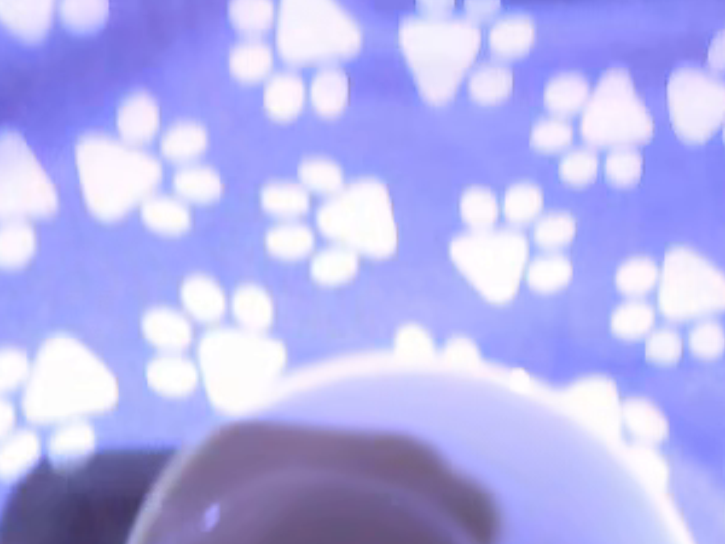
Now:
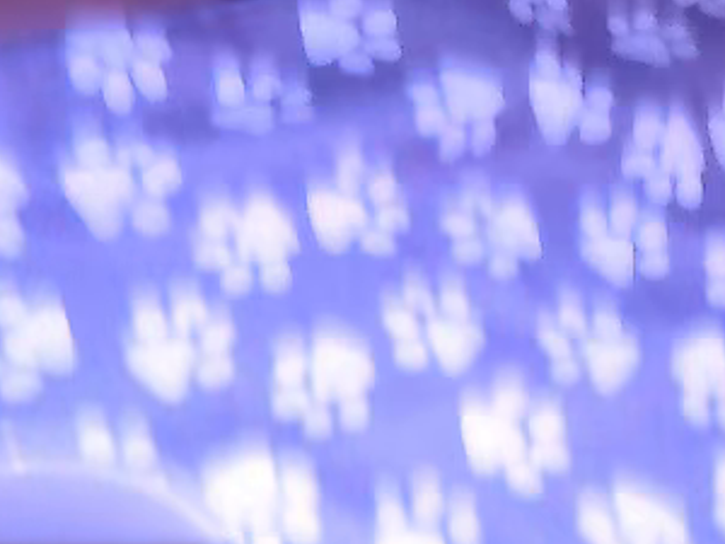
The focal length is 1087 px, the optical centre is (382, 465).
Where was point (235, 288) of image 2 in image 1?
[577, 178]
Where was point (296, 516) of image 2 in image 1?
[636, 453]
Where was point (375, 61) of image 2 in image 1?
out of view
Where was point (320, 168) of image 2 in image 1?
[689, 42]
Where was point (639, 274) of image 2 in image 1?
out of view
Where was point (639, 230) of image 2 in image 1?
out of view
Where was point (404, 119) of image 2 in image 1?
out of view
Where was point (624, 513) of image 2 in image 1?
out of view
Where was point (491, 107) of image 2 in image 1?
out of view
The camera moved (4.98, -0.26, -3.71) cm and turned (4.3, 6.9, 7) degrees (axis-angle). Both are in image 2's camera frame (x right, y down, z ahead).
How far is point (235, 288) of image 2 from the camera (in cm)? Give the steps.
Match in image 1: (577, 178)
Lens distortion: small
With the camera's turn undone = (577, 178) rotated by (-4.3, -6.9, -7) degrees = (412, 254)
Parallax in x = 412 − 235 = 177 px
Pixels from centre = 412 − 382 = 30 px
Depth = (focal length × move right − pixels from centre × move ahead) / parallax = (1087 × 4.98 − 30 × (-3.71)) / 177 = (5413.26 − (-111.3)) / 177 = 5524.56 / 177 = 31.2 cm
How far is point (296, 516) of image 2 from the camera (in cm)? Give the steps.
Match in image 1: (636, 453)
Lens distortion: small
With the camera's turn undone = (636, 453) rotated by (-4.3, -6.9, -7) degrees = (503, 512)
Parallax in x = 503 − 296 = 207 px
Pixels from centre = 503 − 382 = 121 px
Depth = (focal length × move right − pixels from centre × move ahead) / parallax = (1087 × 4.98 − 121 × (-3.71)) / 207 = (5413.26 − (-448.91)) / 207 = 5862.17 / 207 = 28.3 cm
